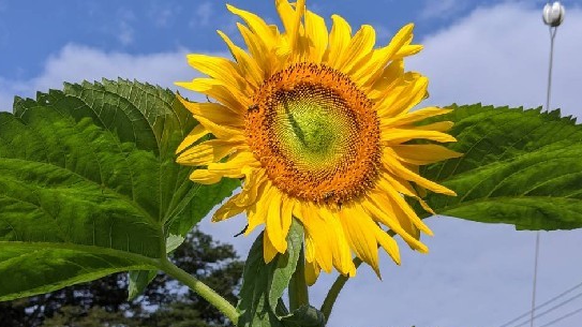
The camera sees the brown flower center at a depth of 126 cm.
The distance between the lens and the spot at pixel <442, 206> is 132 cm.
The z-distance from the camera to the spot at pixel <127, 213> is 130 cm.
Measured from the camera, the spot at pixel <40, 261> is 131 cm away.
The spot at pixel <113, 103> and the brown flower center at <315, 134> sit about 17 cm from each other.
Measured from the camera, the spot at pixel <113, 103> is 125 cm away.
